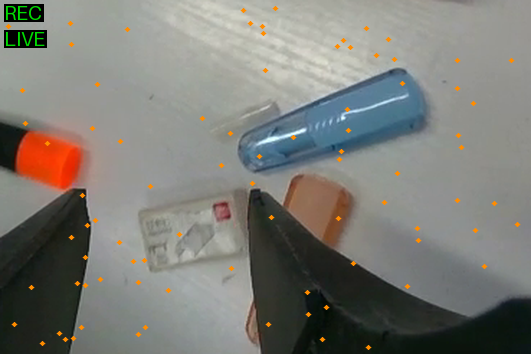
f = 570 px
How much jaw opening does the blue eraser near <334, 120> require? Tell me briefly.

I'd estimate 2.6 cm.

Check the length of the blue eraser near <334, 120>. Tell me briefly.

It comes to about 8.5 cm.

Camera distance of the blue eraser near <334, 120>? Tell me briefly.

Estimated at 24.9 cm.

